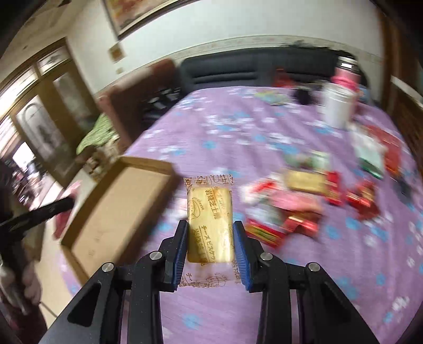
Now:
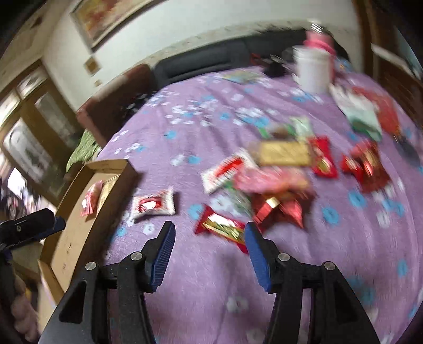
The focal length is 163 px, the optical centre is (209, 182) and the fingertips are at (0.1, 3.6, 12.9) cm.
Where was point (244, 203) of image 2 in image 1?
[275, 216]
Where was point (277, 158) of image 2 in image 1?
[301, 184]
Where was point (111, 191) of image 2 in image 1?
[154, 190]
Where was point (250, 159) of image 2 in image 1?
[282, 183]
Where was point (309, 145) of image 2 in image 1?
[326, 178]
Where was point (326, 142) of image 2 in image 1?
[338, 177]
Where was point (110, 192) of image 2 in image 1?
[153, 190]
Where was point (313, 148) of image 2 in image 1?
[328, 180]
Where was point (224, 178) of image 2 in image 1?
[261, 194]
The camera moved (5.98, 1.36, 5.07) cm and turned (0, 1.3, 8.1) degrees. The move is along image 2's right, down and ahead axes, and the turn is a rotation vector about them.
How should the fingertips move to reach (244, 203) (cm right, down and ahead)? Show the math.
Same point in image 1: (275, 216)
Lens distortion: too large to triangulate
Estimated depth ≈ 16.6 cm
Right of the camera = (x − centre x) × depth ÷ focal length = (244 − 209) × 16.6 ÷ 163 = 3.6 cm
Down from the camera = (y − centre y) × depth ÷ focal length = (203 − 182) × 16.6 ÷ 163 = 2.1 cm
Offset = (right, down, depth) − fingertips = (3.6, 2.1, 16.6) − (0.1, 3.6, 12.9) = (3.5, -1.5, 3.7) cm
Between the fingers? no
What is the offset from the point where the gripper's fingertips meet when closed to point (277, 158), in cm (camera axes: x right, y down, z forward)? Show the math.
Same point in image 1: (301, 184)
Lens distortion: too large to triangulate
Estimated depth ≈ 19.1 cm
Right of the camera ≈ 8.7 cm
Down from the camera ≈ -3.1 cm
Offset = (right, down, depth) − fingertips = (8.7, -3.1, 19.1) − (0.1, 3.6, 12.9) = (8.6, -6.7, 6.2) cm
Between the fingers? no
